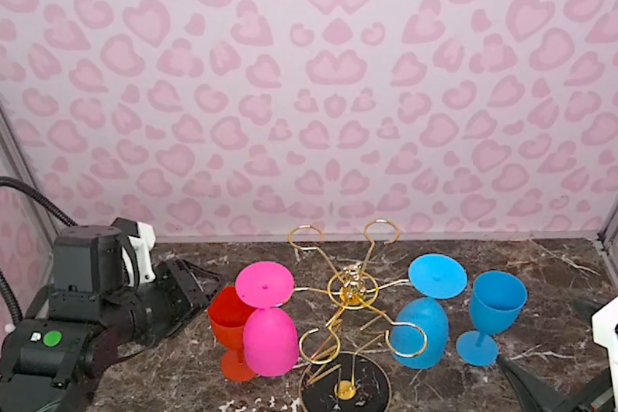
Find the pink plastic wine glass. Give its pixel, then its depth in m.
(270, 350), 0.866 m
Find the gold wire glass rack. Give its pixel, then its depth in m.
(344, 389), 0.974 m
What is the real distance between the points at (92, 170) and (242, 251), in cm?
33.3
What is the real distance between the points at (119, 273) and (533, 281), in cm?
86.6
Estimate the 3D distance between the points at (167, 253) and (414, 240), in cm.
52.3
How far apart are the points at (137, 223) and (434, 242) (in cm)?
71.1
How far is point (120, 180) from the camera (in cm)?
114.7
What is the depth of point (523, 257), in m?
1.203
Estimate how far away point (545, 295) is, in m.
1.135
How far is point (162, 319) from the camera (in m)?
0.635
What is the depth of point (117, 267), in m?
0.572
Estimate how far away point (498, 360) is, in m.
0.542
